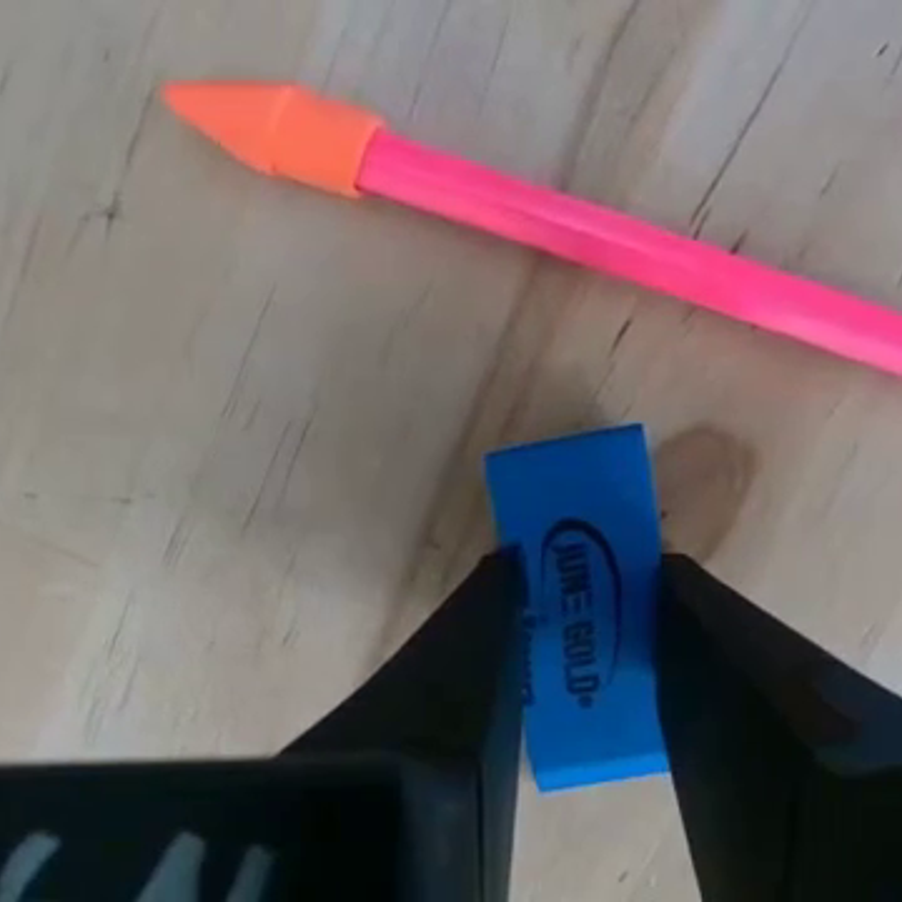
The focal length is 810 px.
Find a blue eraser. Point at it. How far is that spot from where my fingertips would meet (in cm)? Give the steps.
Where the fingertips would meet: pixel (597, 591), depth ~ 10.9 cm
Blue eraser: pixel (575, 590), depth ~ 9.2 cm
Forward = object depth - fingertip depth = 9.2 - 10.9 = -1.7 cm
Right of the fingertips ~ -0.4 cm
Down from the fingertips ~ -0.3 cm
Total distance = sqrt(forward**2 + right**2 + down**2) = sqrt((-1.7)**2 + (-0.4)**2 + (-0.3)**2) = 1.8 cm
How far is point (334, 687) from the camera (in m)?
0.101
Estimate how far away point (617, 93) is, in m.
0.086
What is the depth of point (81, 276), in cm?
9.1
